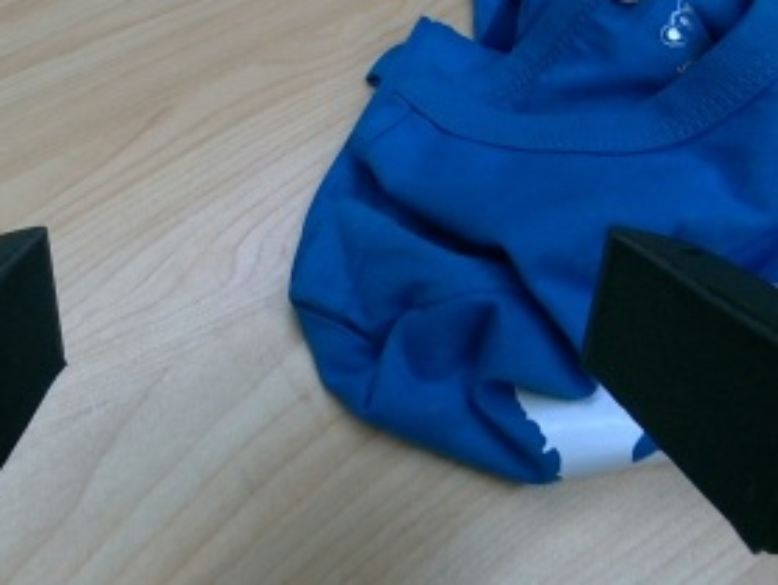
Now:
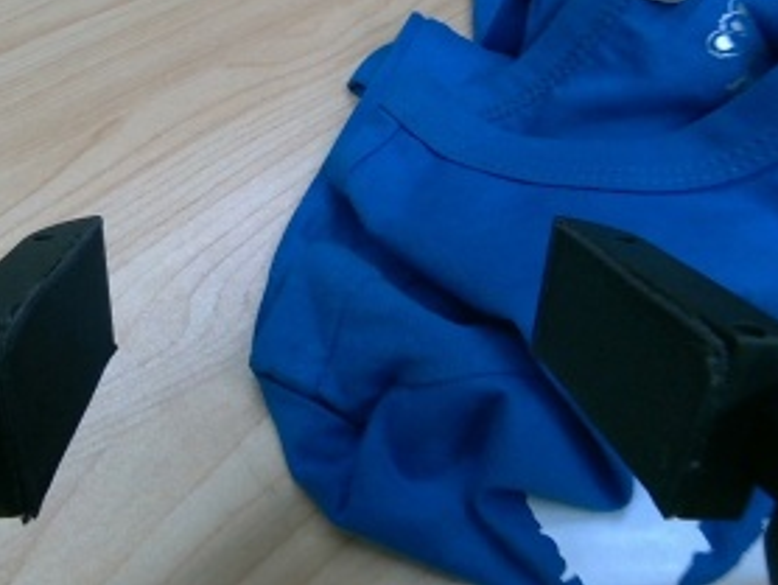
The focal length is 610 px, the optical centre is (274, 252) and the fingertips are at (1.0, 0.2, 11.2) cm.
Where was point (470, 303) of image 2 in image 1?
[470, 240]
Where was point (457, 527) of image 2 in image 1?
[460, 418]
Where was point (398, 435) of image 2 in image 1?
[412, 347]
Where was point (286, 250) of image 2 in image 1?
[317, 210]
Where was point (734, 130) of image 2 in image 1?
[680, 102]
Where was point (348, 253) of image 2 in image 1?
[369, 209]
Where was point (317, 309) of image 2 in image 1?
[345, 250]
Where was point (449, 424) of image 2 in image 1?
[453, 335]
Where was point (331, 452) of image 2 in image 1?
[356, 365]
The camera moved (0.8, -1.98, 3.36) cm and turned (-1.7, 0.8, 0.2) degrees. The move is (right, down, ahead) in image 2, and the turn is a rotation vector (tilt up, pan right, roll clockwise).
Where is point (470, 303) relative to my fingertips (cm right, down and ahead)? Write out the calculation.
In image 1: (470, 240)
Lens distortion: small
Corrected for the turn = (470, 240) rotated by (1.7, -0.8, -0.2) degrees = (461, 221)
Parallax in y = 221 - 303 = -82 px
Pixels from centre = 221 - 252 = -31 px
Depth = (focal length · move down - pixels from centre · move ahead) / parallax = (610 · (-1.98) - (-31) · 3.36) / (-82) = (-1207.8 - (-104.16)) / (-82) = -1103.64 / (-82) = 13.5 cm
Right of the camera = (x - centre x) · depth / focal length = (470 - 274) · 13.5 / 610 = 4.3 cm
Down from the camera = (y - centre y) · depth / focal length = (303 - 252) · 13.5 / 610 = 1.1 cm
From the fingertips = (right, down, depth) - fingertips = (4.3, 1.1, 13.5) - (1.0, 0.2, 11.2) = (3.3, 0.9, 2.3) cm
Between the fingers? no
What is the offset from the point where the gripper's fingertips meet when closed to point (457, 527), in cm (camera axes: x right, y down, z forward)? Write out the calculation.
In image 1: (460, 418)
Lens distortion: small
Corrected for the turn = (460, 418) rotated by (1.7, -0.8, -0.2) degrees = (450, 397)
Parallax in y = 397 - 527 = -130 px
Pixels from centre = 397 - 252 = 145 px
Depth = (focal length · move down - pixels from centre · move ahead) / parallax = (610 · (-1.98) - 145 · 3.36) / (-130) = (-1207.8 - 487.2) / (-130) = -1695 / (-130) = 13.0 cm
Right of the camera = (x - centre x) · depth / focal length = (457 - 274) · 13.0 / 610 = 3.9 cm
Down from the camera = (y - centre y) · depth / focal length = (527 - 252) · 13.0 / 610 = 5.9 cm
From the fingertips = (right, down, depth) - fingertips = (3.9, 5.9, 13.0) - (1.0, 0.2, 11.2) = (2.9, 5.7, 1.8) cm
Between the fingers? no
